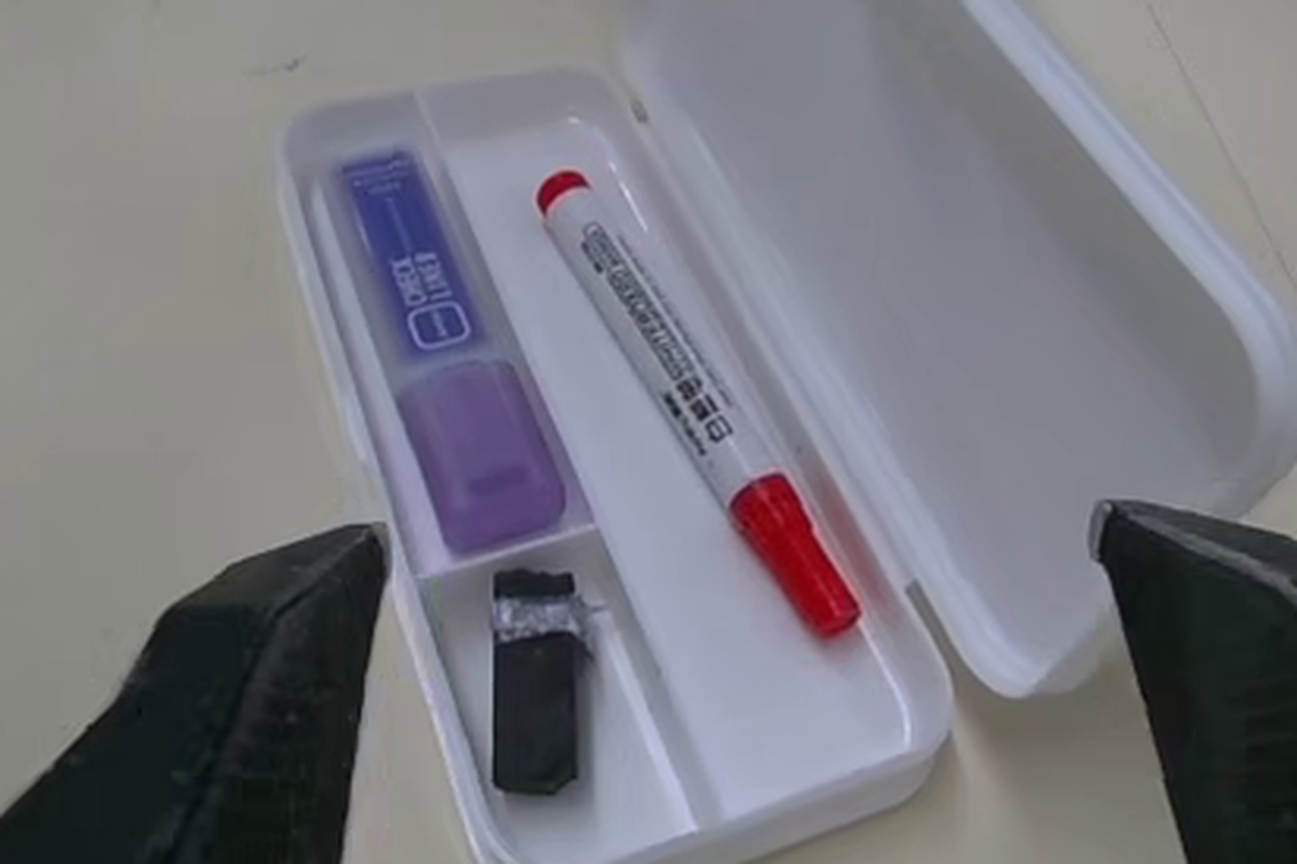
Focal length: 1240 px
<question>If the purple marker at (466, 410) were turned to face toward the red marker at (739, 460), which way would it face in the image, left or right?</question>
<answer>right</answer>
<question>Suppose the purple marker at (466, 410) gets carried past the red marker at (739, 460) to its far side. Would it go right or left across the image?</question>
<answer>right</answer>
